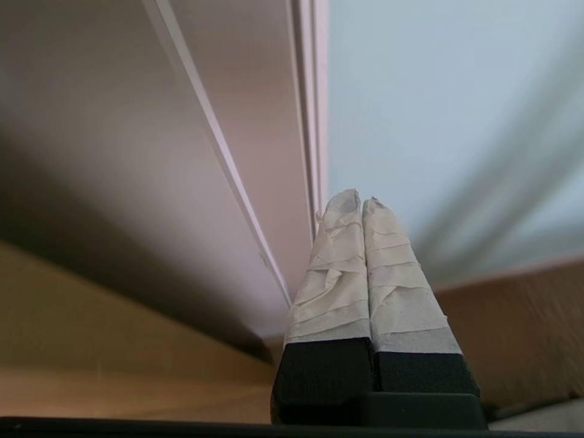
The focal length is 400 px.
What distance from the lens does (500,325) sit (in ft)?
2.97

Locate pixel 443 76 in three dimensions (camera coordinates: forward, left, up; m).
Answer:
(0.255, -0.100, 0.093)

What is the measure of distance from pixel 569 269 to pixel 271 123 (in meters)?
1.04

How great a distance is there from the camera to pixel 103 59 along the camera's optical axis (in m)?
0.17

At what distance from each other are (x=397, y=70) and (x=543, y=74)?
0.376 ft

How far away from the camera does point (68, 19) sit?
0.15 m

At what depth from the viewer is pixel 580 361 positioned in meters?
0.86

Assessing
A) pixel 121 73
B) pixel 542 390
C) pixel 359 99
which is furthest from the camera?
pixel 542 390

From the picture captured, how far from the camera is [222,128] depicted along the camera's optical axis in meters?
0.23

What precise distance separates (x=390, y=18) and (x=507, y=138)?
0.19 meters

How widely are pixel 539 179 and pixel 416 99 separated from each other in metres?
0.26

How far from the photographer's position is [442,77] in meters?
0.26

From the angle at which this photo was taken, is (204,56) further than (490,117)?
No

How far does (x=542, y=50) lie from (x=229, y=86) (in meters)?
0.20

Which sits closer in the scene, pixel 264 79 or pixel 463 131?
pixel 264 79

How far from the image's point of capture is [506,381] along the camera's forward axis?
2.784 feet

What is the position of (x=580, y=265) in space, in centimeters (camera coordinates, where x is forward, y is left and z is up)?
(96.0, -73.8, -11.9)

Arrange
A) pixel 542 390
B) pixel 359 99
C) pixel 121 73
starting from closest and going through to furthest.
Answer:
pixel 121 73 → pixel 359 99 → pixel 542 390

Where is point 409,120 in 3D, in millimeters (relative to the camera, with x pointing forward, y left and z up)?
(295, -89, 74)

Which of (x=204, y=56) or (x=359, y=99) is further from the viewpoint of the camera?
(x=359, y=99)

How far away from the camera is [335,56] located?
224 mm

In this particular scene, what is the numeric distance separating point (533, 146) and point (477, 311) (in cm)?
66.8

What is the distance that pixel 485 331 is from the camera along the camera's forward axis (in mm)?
899
